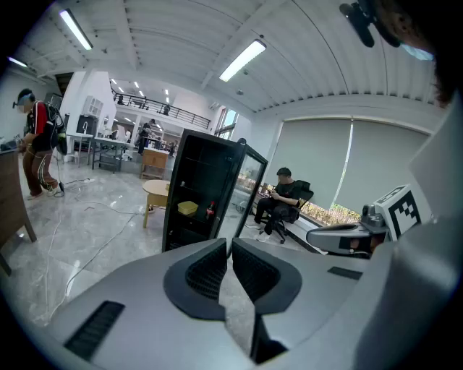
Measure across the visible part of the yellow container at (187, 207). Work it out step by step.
Physical size: about 14.5 cm
Edge pixels: (178, 208), (197, 208)
Size in pixels = 197 - 178 = 19 px
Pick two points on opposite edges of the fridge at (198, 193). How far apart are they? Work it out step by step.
Physical size: about 61.1 cm
Edge pixels: (169, 189), (251, 203)
Size in pixels = sqrt((251 - 169)^2 + (203 - 189)^2) = 83 px
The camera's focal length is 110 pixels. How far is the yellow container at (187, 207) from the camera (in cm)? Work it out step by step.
Depth = focal length * physical size / size in pixels = 110 * 14.5 / 19 = 83.9 cm
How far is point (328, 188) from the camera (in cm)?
149.6
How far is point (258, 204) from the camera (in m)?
1.75
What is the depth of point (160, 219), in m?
1.24
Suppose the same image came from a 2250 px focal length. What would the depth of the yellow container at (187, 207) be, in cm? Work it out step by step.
Depth = focal length * physical size / size in pixels = 2250 * 14.5 / 19 = 1717.1 cm
